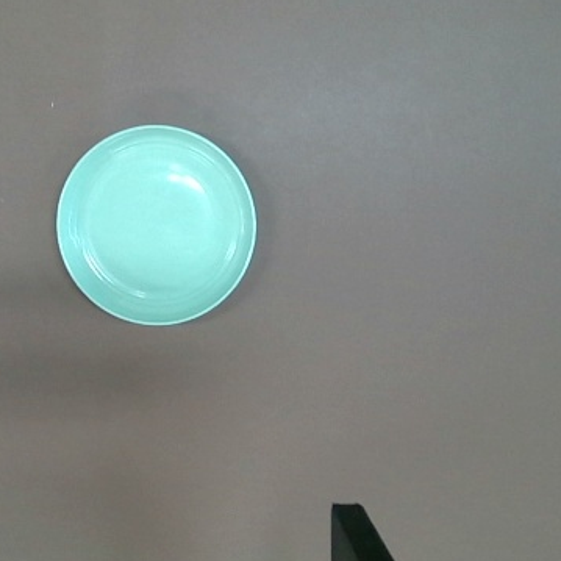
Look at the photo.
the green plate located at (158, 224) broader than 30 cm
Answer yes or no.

No.

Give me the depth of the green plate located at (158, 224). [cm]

~62.1 cm.

